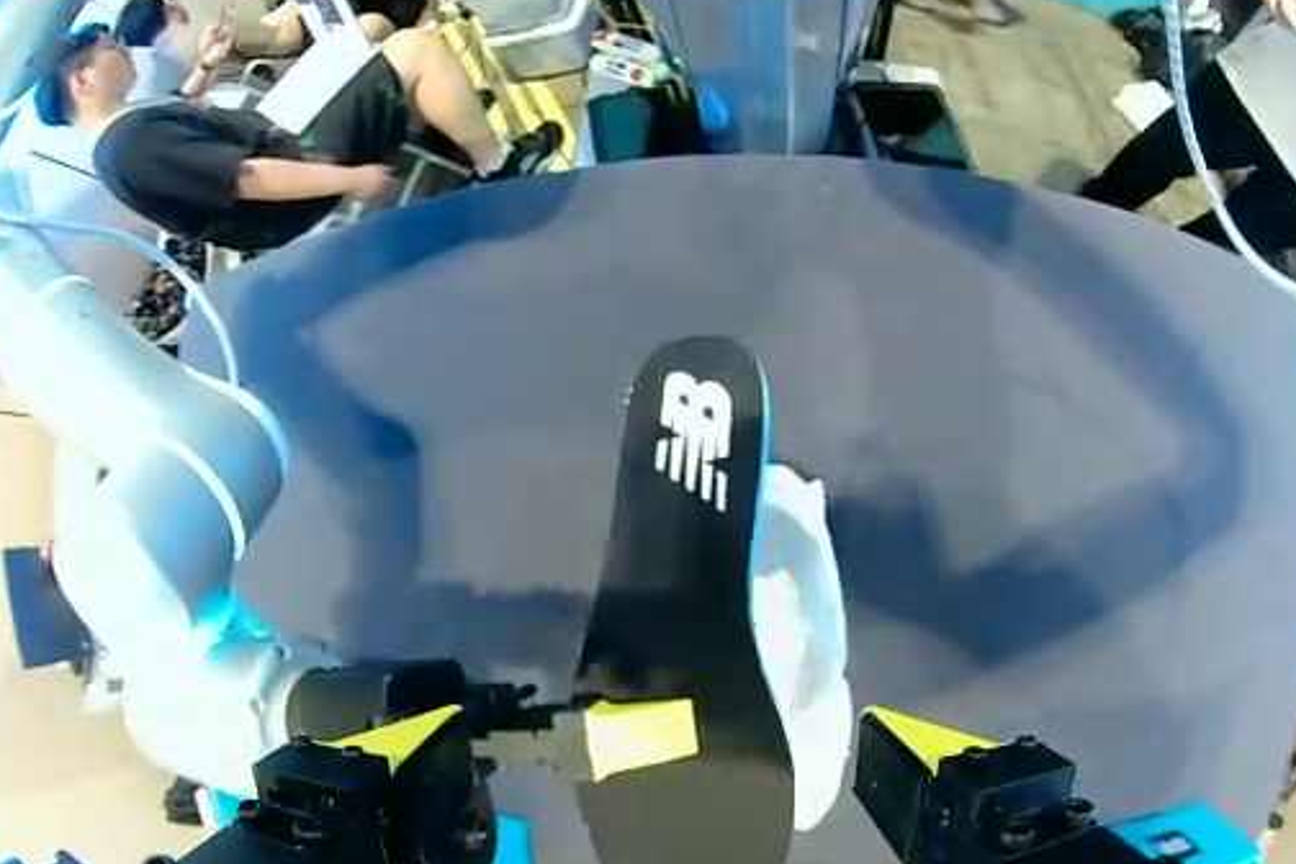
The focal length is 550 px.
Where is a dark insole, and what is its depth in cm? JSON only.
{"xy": [690, 834], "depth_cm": 18.7}
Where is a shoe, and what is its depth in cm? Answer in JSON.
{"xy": [531, 150], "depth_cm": 120.0}
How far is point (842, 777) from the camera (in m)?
0.412
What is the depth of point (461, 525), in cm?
47.5
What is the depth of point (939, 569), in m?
0.399
